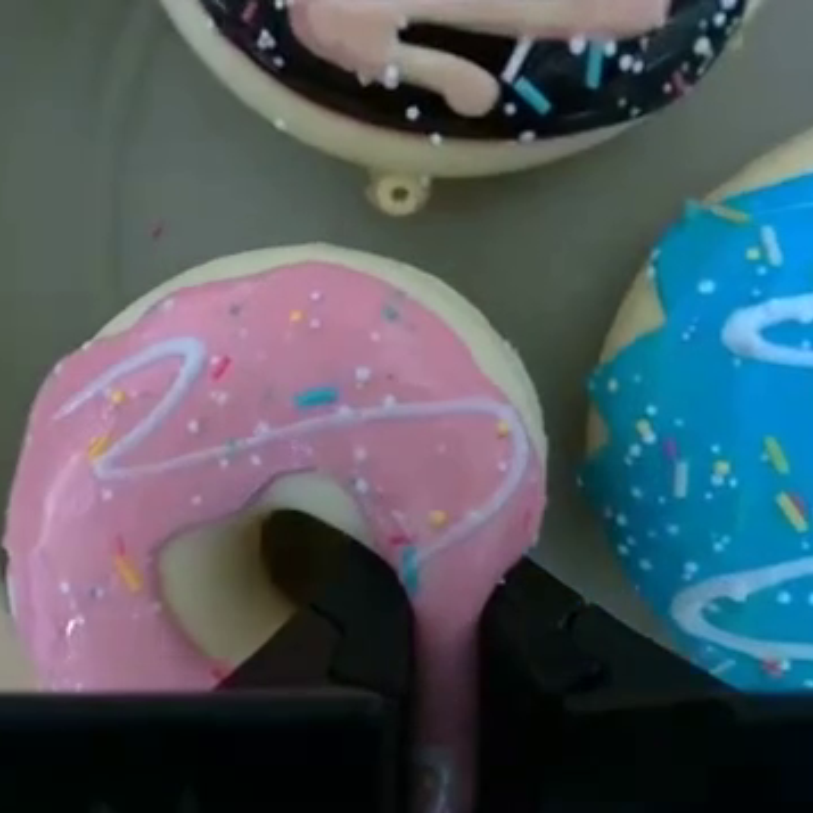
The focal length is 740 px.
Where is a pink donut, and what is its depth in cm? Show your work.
Location: (301, 365)
Edges: (26, 441), (510, 562)
Apparent span = sqrt((510 - 26)^2 + (562 - 441)^2) = 499 px
True span ≈ 6.1 cm
Depth = focal length * true span / apparent span = 740 * 6.1 / 499 = 9.0 cm
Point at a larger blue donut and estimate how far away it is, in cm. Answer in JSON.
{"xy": [802, 613], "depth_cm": 8.8}
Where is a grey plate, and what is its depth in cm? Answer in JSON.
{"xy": [94, 174], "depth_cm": 12.2}
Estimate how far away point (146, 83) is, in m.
0.116
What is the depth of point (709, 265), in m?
0.086
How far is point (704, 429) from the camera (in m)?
0.087
